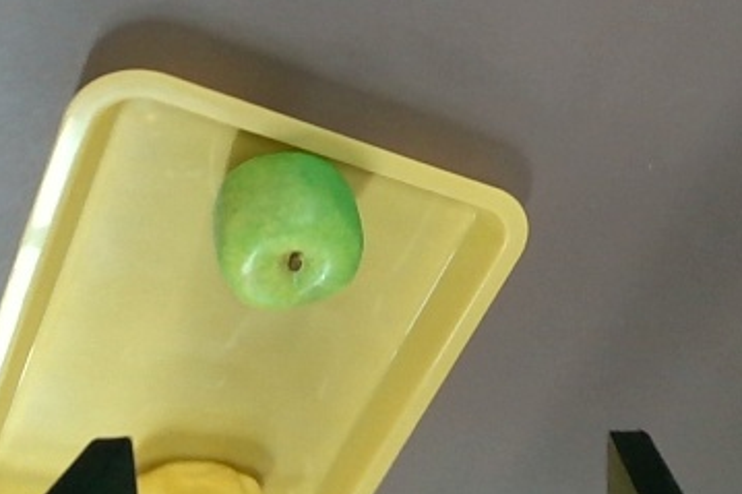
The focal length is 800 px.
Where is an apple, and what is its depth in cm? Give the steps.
Location: (286, 207)
Endpoints: (272, 153), (302, 303)
Apparent size = √((302 - 272)² + (303 - 153)²) = 153 px
Physical size ≈ 7.9 cm
Depth = focal length × physical size / apparent size = 800 × 7.9 / 153 = 41.3 cm
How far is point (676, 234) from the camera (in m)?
0.550
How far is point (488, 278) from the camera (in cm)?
48.8
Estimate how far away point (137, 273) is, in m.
0.456
